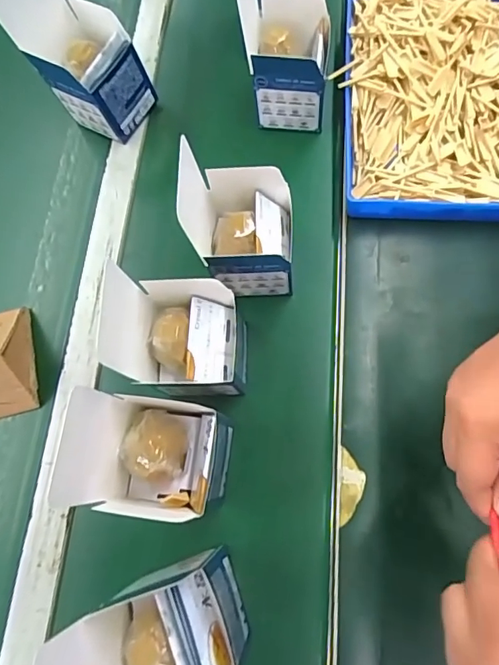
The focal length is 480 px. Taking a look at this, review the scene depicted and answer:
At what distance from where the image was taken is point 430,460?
1.541 ft

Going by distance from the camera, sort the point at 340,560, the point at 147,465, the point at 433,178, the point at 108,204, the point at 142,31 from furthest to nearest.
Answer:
the point at 142,31, the point at 108,204, the point at 433,178, the point at 340,560, the point at 147,465

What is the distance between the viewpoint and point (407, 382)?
0.489 m

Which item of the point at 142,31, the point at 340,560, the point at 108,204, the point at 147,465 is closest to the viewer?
the point at 147,465

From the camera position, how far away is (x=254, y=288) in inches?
19.80

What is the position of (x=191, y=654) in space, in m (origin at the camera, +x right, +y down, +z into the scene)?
(-0.041, 0.235, 0.377)

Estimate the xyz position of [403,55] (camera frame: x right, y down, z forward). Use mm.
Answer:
(179, -324, 522)

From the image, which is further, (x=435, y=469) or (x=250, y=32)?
(x=250, y=32)

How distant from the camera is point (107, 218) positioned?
1.876 ft

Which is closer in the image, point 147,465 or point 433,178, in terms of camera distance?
point 147,465

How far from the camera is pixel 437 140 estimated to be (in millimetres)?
510

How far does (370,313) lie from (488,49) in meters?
0.333

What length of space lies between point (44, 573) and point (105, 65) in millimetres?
523

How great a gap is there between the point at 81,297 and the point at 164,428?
21.1 centimetres

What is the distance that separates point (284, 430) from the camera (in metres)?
0.508

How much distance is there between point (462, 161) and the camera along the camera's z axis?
499 millimetres

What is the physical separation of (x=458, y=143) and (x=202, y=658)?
0.536 meters

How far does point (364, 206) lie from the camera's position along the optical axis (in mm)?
502

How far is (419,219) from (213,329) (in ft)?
0.875

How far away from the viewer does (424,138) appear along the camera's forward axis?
1.690 feet

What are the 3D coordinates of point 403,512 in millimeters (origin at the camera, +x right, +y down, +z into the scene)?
(145, 166, 458)

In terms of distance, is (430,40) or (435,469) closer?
(435,469)

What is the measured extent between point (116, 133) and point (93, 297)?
209 millimetres
